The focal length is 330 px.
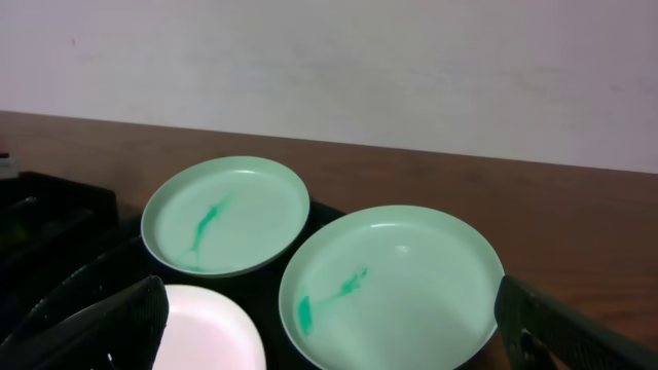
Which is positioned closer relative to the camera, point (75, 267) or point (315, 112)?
point (75, 267)

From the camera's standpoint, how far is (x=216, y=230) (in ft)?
1.209

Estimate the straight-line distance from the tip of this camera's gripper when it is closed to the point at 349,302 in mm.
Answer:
199

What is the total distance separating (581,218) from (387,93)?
323 millimetres

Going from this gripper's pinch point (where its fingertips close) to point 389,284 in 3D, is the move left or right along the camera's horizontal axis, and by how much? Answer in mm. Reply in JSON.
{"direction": "right", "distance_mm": 55}

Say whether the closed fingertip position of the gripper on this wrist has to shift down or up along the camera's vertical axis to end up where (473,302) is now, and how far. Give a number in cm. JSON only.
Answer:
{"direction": "down", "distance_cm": 5.5}

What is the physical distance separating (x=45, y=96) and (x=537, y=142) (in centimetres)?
100.1

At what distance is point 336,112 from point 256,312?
1.282 feet

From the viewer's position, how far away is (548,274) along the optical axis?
33.3 centimetres

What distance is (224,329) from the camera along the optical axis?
10.67 inches

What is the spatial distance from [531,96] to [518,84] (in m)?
0.026

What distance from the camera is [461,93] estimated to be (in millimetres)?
523

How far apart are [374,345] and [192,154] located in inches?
18.60

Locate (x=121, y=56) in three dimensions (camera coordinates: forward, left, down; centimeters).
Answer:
(64.3, 39.7, -24.8)

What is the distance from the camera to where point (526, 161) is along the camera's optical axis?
0.545 metres

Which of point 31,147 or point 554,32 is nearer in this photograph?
point 554,32

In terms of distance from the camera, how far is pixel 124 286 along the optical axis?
0.327 meters

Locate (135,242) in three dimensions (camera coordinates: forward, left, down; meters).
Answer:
(0.366, 0.211, 0.064)

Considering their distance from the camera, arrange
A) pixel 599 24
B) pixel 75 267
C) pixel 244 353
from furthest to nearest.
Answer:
pixel 599 24
pixel 75 267
pixel 244 353

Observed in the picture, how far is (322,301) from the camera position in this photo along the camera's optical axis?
0.285 metres

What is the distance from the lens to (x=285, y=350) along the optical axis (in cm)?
26.3

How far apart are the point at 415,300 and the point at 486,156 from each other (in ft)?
1.246

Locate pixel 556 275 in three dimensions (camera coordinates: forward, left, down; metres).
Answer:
(0.332, -0.232, 0.093)

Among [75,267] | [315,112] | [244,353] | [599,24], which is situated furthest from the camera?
[315,112]

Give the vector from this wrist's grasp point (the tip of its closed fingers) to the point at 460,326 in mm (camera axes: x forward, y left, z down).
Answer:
(145, -97, 68)

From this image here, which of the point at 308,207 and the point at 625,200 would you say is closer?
the point at 308,207

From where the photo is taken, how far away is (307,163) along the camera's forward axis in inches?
21.71
